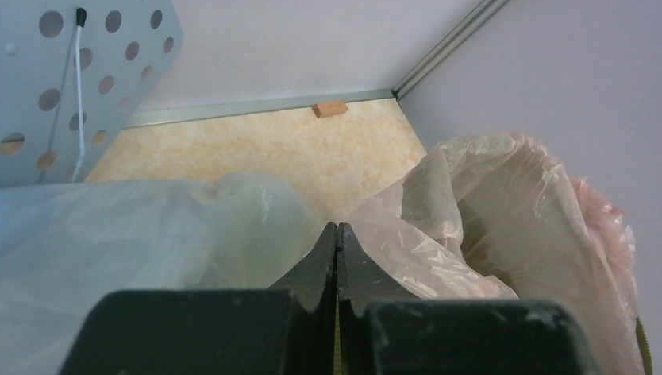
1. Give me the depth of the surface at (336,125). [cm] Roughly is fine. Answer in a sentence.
The surface at (336,125) lies at roughly 67 centimeters from the camera.
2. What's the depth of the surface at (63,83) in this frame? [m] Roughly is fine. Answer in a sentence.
From the viewpoint of this photo, the surface at (63,83) is 0.28 meters away.
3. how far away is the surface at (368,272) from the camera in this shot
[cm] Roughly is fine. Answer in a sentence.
The surface at (368,272) appears at a camera distance of 9 centimeters.
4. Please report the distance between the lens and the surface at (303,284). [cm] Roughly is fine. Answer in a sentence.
The distance between the lens and the surface at (303,284) is 8 centimeters.
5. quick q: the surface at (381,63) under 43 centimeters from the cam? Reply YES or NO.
NO
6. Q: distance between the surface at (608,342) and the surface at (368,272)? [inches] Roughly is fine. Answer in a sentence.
The segment joining the surface at (608,342) and the surface at (368,272) has a length of 13 inches.
